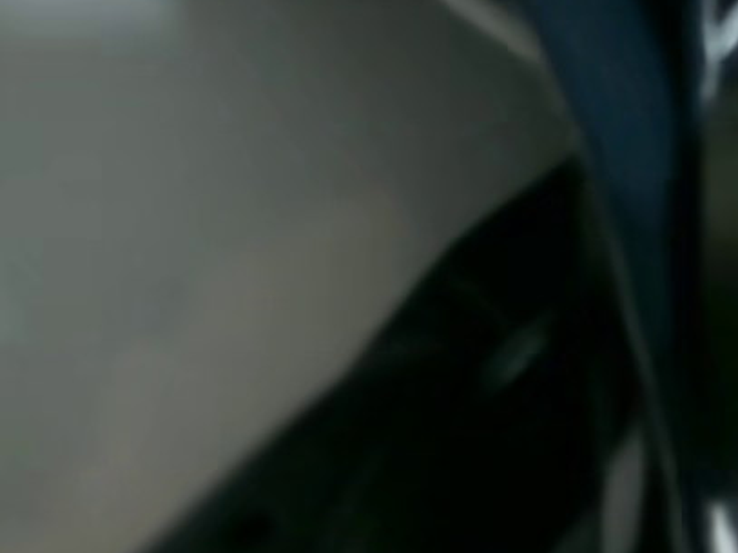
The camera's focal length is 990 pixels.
Looking through the camera, the spot at (276,546) is about 7 cm away.
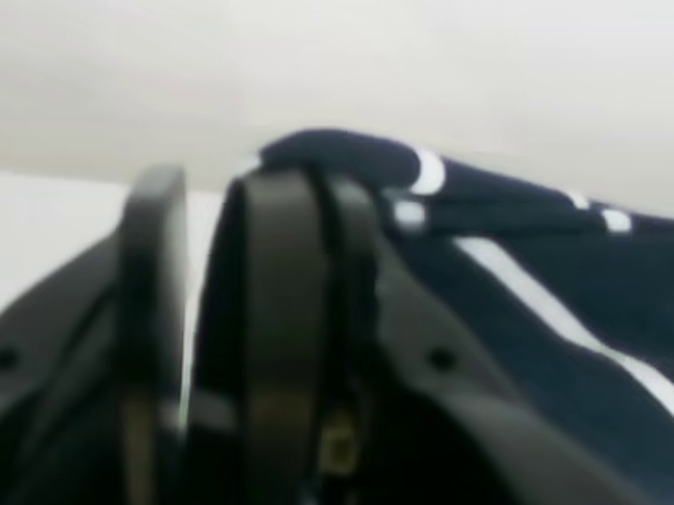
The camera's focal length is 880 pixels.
Looking through the camera, the spot at (616,28) is about 56 cm away.
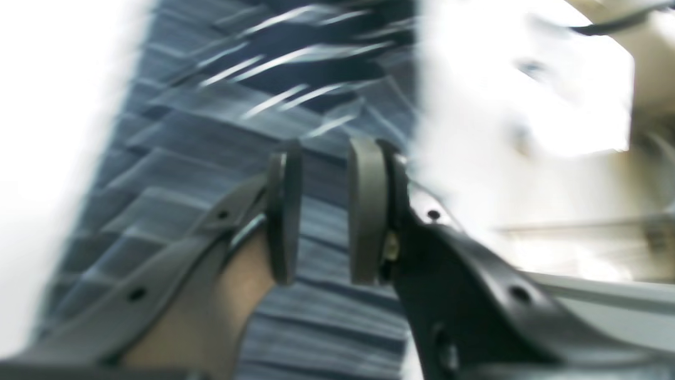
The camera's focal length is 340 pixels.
Looking through the camera, the spot at (399,133) is about 26 cm away.
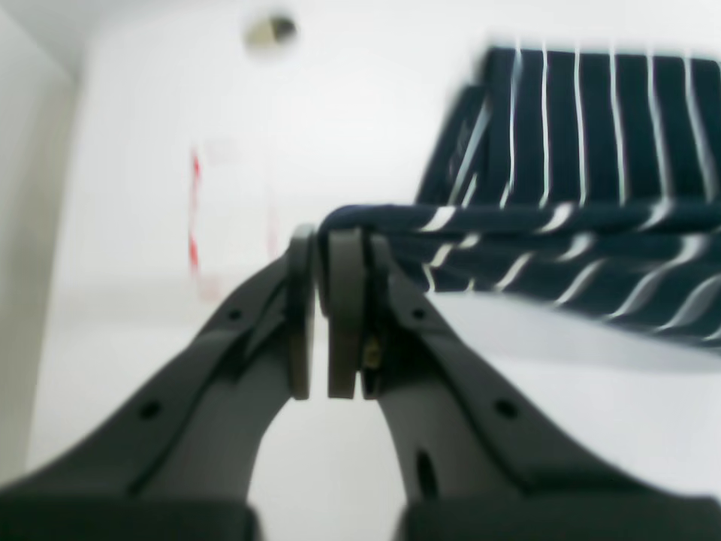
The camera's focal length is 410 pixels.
Looking through the camera, the spot at (146,96) is about 42 cm away.
